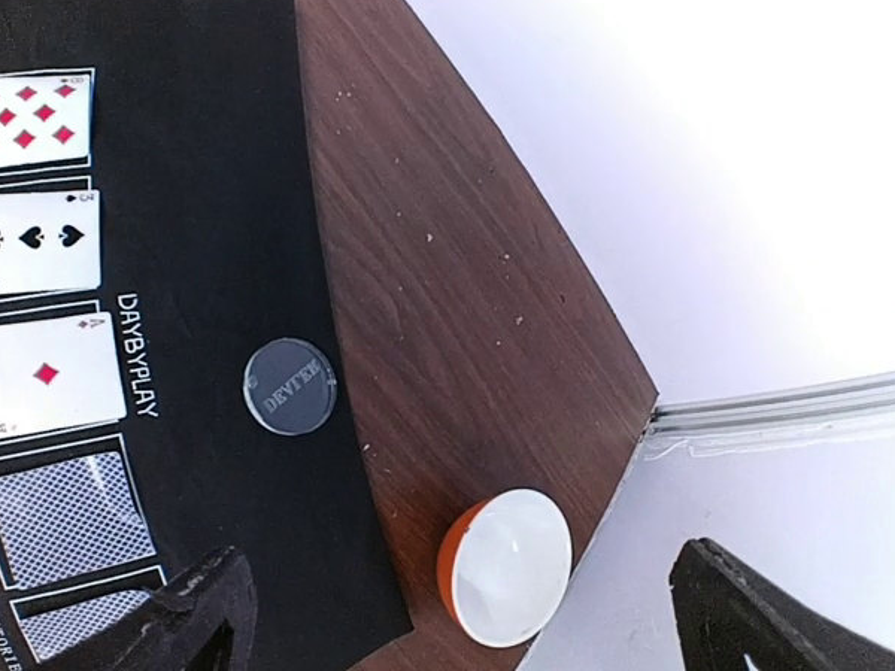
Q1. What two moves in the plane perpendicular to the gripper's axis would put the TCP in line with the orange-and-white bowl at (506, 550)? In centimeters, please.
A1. 3.8 to the right, 22.9 down

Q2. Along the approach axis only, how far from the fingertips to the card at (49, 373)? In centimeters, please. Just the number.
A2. 11.9

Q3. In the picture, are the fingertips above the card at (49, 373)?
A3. no

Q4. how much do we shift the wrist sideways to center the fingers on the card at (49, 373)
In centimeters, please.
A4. 22.2 to the left

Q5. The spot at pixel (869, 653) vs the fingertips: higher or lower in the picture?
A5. lower

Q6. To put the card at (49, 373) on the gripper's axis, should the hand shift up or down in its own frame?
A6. down

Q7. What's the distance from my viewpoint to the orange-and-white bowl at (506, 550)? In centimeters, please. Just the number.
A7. 36.3

